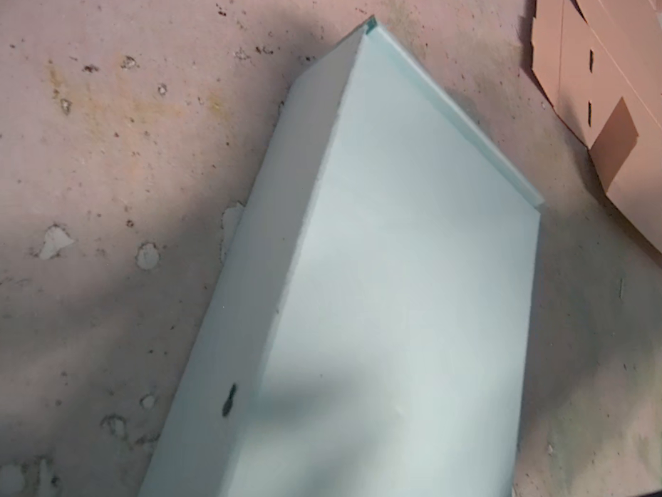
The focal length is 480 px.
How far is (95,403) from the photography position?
4.73 inches

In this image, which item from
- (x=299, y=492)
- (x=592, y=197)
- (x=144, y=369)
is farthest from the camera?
(x=592, y=197)

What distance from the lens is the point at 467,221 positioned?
0.162m

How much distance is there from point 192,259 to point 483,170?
0.105m

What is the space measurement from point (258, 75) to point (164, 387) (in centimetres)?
10.1

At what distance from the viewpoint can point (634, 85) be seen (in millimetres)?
424

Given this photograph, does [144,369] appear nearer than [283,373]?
No

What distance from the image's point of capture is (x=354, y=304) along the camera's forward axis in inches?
4.90

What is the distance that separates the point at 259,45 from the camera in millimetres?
170

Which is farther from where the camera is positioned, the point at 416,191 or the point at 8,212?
the point at 416,191

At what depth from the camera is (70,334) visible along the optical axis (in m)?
0.119

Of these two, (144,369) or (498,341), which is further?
(498,341)

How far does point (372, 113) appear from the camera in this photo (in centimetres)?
14.0

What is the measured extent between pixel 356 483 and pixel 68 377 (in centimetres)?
7.5

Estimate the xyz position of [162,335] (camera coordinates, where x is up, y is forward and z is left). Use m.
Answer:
(-0.023, 0.133, 0.047)

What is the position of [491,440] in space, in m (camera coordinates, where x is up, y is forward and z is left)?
(-0.057, 0.153, -0.051)

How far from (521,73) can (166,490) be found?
284 millimetres

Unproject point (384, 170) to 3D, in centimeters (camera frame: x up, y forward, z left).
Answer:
(2.1, 14.0, -1.5)

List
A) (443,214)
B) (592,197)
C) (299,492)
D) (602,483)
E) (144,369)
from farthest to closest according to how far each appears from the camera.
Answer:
1. (592,197)
2. (602,483)
3. (443,214)
4. (144,369)
5. (299,492)

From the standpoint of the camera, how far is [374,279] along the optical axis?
13.0 cm

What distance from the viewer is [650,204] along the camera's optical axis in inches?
15.99

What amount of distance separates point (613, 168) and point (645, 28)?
265 millimetres
